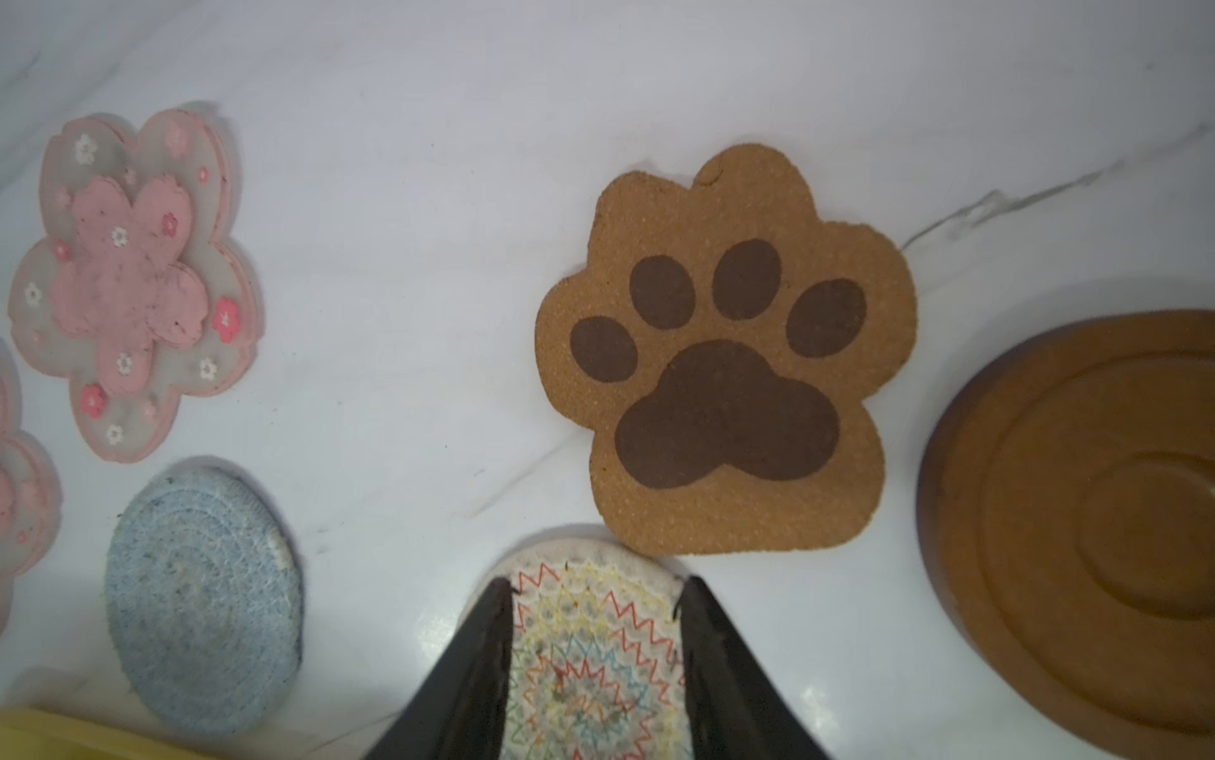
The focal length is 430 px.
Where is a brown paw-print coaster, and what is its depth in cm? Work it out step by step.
Location: (723, 334)
Endpoints: (537, 357), (913, 341)
Size in pixels = √((913 − 537)² + (357 − 341)²) = 376 px
Real size ≈ 11.6 cm
Depth = focal length × real size ÷ size in pixels = 430 × 11.6 ÷ 376 = 13.3 cm
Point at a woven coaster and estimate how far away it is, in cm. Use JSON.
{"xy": [204, 595], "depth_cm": 18.2}
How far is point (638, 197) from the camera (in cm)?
14.3
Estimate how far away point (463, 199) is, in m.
0.162
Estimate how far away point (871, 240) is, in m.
0.127
